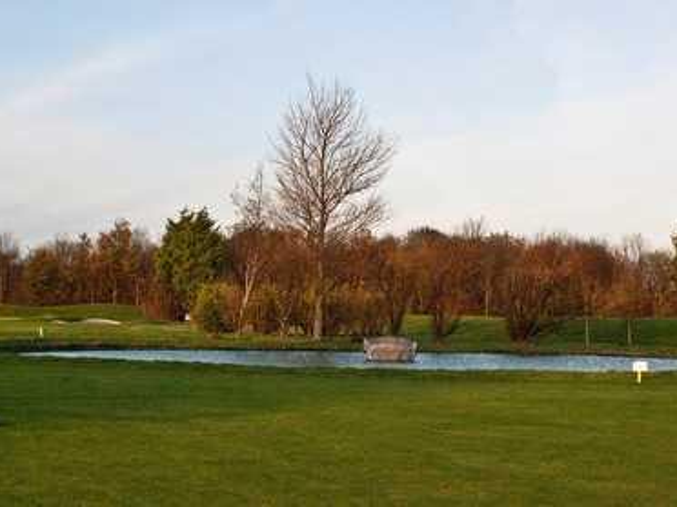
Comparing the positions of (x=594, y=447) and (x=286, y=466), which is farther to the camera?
(x=594, y=447)

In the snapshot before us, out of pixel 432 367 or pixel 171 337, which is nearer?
pixel 432 367

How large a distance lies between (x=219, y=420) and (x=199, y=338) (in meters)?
23.6

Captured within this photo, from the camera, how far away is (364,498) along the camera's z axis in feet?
27.5

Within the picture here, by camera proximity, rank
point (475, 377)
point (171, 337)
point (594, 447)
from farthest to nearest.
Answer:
1. point (171, 337)
2. point (475, 377)
3. point (594, 447)

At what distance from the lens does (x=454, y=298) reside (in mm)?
44892

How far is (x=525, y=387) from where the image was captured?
2129 cm

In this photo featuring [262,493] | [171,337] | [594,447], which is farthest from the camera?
[171,337]

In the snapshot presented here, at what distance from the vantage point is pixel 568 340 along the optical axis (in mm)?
49099

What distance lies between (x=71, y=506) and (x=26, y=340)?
27.1 meters

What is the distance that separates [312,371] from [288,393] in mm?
6154

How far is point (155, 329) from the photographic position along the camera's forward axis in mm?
46848

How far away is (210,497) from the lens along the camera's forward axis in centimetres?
829

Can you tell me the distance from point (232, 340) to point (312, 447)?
25.4 meters

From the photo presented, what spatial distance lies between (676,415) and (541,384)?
7.14m

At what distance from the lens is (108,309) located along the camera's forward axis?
72.6 m

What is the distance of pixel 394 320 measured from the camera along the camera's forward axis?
42.8 metres

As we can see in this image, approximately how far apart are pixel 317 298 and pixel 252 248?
723 centimetres

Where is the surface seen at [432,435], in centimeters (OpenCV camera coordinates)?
(110, 214, 1265)

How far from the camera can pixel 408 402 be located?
56.7 ft

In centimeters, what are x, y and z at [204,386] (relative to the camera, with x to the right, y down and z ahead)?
(-246, 245, 1977)

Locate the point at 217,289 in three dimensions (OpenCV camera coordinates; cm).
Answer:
(-479, 144, 4245)

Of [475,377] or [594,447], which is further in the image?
[475,377]
